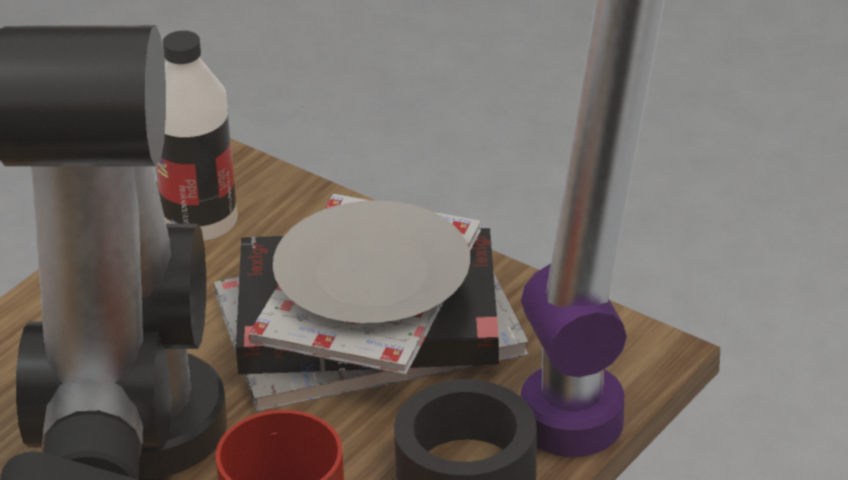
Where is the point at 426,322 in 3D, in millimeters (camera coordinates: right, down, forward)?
(2, 63, 1917)

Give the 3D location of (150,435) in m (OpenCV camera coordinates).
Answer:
(-0.195, 0.139, 1.782)

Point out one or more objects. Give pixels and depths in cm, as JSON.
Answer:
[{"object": "plate", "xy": [371, 261], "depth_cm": 197.2}]

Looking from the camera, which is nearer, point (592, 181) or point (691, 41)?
point (592, 181)

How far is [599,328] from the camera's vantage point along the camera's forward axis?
1.799 metres

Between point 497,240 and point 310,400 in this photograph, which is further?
point 497,240

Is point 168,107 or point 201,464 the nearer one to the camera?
point 201,464

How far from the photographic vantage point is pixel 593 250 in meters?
1.767

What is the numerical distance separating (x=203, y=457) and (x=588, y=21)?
178.1 centimetres

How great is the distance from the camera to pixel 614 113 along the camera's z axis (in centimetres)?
170.0

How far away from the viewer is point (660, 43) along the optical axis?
3490mm

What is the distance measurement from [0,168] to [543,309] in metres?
1.627

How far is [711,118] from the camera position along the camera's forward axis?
334.3cm

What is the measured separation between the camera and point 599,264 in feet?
5.827

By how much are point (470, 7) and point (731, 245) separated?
64.9 centimetres

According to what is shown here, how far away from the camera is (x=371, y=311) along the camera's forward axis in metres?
1.912

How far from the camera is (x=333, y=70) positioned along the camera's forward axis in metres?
3.460

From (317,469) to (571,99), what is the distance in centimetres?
168.1
